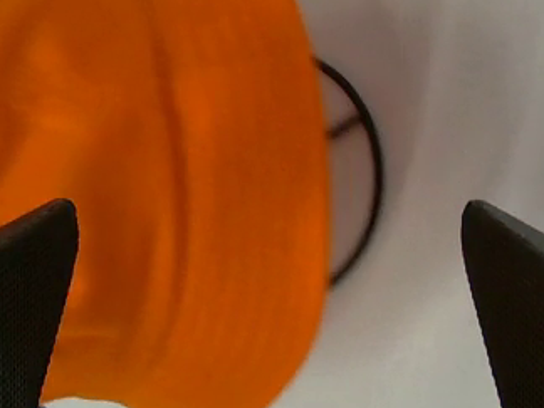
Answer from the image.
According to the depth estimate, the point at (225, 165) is 21.4 cm from the camera.
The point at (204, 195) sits 21.2 cm from the camera.
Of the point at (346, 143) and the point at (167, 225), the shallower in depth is the point at (167, 225).
